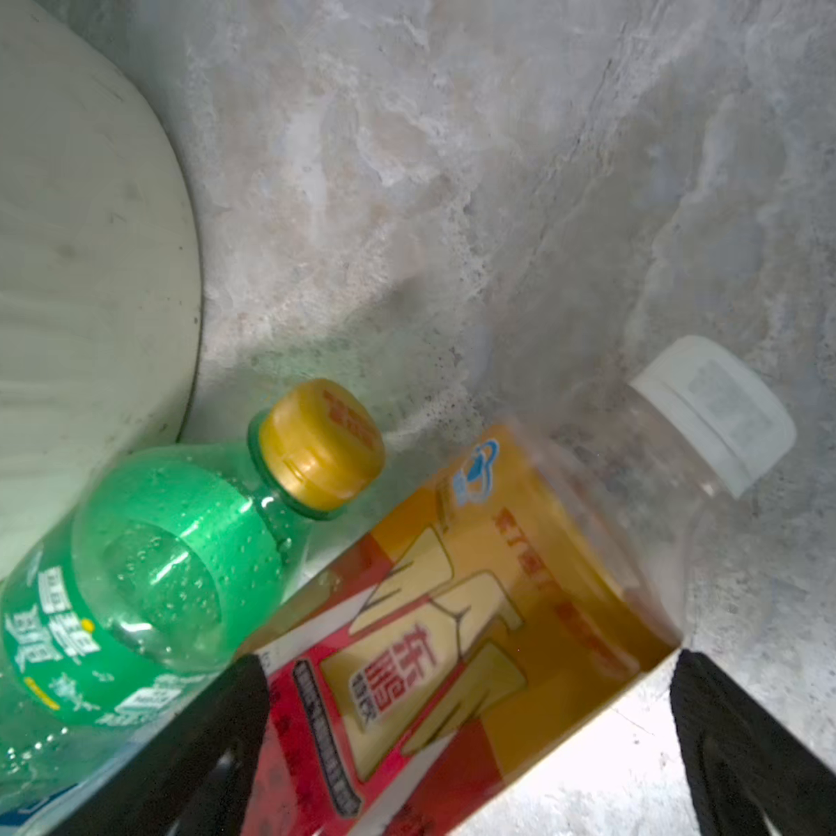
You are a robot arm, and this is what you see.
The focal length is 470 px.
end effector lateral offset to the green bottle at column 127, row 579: 7.6 centimetres left
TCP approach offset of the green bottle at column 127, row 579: 1.9 centimetres
